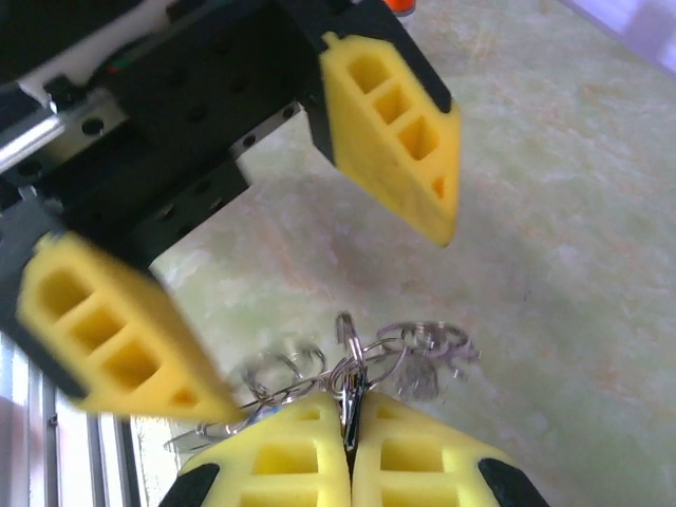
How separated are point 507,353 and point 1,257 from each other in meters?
0.329

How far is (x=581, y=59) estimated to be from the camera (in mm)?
554

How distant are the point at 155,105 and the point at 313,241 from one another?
11.04 inches

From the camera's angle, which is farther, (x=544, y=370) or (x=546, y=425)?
(x=544, y=370)

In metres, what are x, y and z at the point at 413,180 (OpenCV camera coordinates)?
(0.020, -0.020, 0.112)

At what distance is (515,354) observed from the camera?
13.06 inches

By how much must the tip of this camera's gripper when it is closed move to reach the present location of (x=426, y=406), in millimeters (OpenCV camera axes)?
(63, 78, 217)

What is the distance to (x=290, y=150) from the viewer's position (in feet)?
1.502

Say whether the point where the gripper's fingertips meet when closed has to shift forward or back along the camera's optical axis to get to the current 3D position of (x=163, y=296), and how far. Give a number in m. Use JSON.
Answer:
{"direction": "forward", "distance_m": 0.041}

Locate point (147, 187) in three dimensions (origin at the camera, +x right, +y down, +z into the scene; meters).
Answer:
(-0.063, -0.022, 0.134)

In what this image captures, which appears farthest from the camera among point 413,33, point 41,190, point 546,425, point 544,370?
point 413,33

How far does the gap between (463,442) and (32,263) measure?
0.336 ft

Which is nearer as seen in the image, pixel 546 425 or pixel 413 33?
pixel 546 425

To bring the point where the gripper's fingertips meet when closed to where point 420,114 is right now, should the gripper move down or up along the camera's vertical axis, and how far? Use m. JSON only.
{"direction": "up", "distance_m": 0.075}

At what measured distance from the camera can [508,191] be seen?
1.394 ft

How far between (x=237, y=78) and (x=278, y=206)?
0.951 feet

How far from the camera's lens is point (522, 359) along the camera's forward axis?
0.329m

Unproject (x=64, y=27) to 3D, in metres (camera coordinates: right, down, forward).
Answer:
(-0.060, -0.049, 0.088)

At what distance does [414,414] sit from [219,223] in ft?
1.165

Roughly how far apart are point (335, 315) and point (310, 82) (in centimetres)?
24.7

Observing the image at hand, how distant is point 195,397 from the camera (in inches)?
3.88

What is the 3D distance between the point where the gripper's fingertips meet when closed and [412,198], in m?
0.062

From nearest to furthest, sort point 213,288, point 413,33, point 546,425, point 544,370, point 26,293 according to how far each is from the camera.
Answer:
1. point 26,293
2. point 546,425
3. point 544,370
4. point 213,288
5. point 413,33

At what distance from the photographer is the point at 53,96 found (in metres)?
0.110

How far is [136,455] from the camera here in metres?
0.293

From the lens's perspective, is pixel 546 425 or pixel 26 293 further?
pixel 546 425

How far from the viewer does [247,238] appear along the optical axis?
0.393 meters
